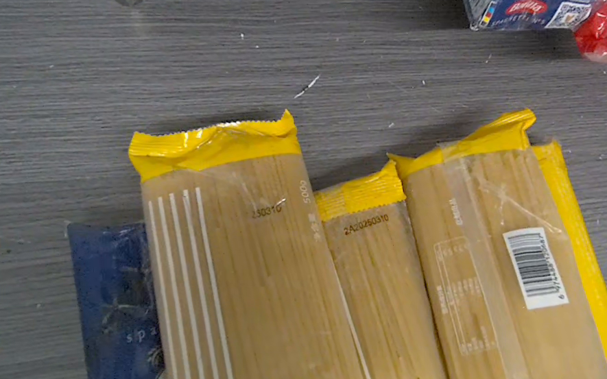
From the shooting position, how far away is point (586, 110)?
0.323m

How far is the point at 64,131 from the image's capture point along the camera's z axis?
0.285 meters

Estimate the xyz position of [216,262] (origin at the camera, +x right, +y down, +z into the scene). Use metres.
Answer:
(-0.039, 0.031, 0.222)

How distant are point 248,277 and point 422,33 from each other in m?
0.216

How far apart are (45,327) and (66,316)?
1.0 cm

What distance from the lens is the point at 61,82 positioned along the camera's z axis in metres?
0.295

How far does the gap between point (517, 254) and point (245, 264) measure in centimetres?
13.8

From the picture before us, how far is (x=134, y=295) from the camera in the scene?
0.230 m

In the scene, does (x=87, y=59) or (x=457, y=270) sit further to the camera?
(x=87, y=59)

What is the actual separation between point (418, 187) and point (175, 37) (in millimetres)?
185

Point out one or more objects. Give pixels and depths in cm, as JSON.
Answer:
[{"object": "dark-blue bag", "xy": [113, 302], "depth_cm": 22.8}]

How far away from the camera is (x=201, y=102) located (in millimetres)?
299

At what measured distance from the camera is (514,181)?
9.71 inches

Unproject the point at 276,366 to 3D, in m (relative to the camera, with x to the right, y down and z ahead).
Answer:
(-0.010, 0.073, 0.210)

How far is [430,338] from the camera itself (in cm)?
23.3

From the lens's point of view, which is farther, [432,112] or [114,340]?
[432,112]

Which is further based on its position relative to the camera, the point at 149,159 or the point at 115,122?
the point at 115,122

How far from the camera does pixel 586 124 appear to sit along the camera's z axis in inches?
12.59
